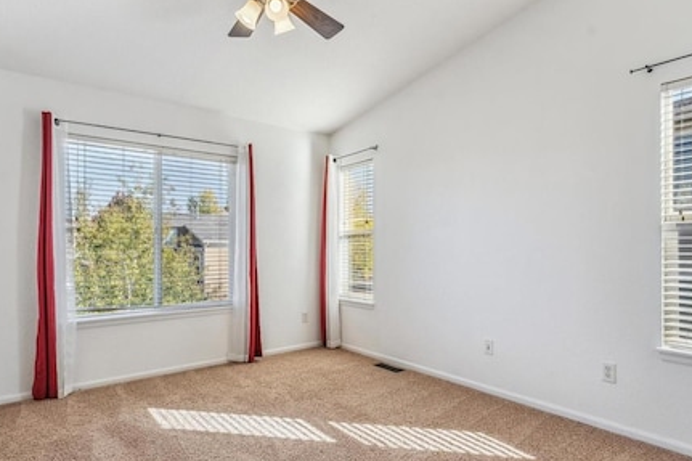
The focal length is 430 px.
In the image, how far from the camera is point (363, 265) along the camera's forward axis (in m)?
4.94

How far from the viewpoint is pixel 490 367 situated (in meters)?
3.52

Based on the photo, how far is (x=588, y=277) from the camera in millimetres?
2979

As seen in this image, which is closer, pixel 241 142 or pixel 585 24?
pixel 585 24

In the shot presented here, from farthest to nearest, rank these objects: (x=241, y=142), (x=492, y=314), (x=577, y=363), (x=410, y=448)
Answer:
(x=241, y=142), (x=492, y=314), (x=577, y=363), (x=410, y=448)

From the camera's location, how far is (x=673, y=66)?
106 inches

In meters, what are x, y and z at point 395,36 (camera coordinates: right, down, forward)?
(0.39, -1.56, 3.61)

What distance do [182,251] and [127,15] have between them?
2096mm

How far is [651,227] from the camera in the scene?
2.72 metres

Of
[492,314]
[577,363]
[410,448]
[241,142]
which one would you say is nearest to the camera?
[410,448]

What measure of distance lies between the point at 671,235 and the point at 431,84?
2.37m

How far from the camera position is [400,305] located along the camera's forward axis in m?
4.37

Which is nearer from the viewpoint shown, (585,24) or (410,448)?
(410,448)

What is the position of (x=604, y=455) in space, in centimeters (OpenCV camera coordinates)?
(149, 131, 245)

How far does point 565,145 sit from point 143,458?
3414 mm

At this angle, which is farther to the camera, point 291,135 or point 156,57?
point 291,135

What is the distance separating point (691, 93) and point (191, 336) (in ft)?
14.2

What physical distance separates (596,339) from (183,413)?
295 cm

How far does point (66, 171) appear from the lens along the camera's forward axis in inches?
140

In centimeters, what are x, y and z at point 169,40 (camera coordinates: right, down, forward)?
(-133, -140, 328)

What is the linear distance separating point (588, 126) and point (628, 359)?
1567 millimetres

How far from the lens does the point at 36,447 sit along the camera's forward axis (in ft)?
8.13

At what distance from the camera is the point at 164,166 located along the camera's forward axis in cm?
414
